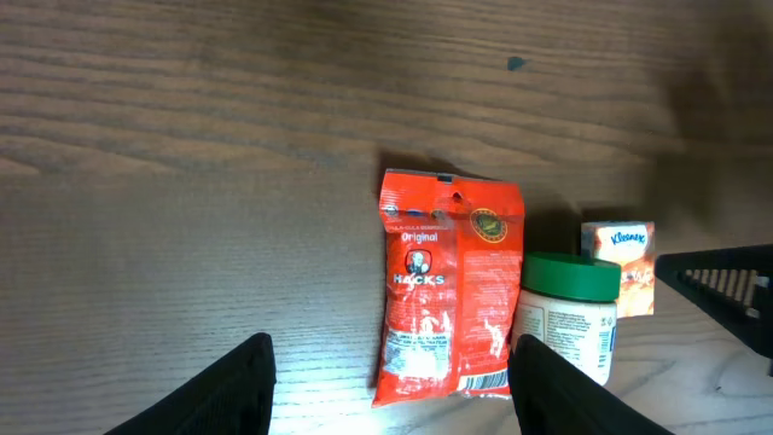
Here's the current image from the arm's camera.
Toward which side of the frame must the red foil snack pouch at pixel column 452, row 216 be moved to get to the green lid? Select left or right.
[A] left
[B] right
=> B
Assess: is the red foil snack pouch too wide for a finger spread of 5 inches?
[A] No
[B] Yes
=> A
